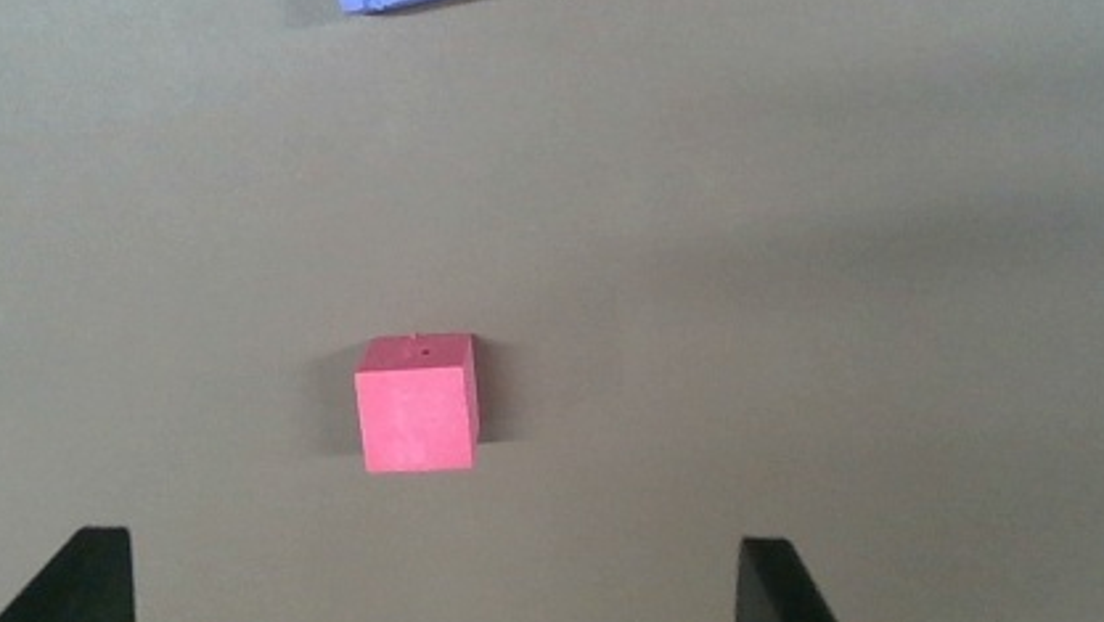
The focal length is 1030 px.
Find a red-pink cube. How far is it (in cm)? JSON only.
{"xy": [414, 406], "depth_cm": 55.8}
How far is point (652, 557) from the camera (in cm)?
62.9
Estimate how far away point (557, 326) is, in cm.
60.6
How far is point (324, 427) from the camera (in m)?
0.621
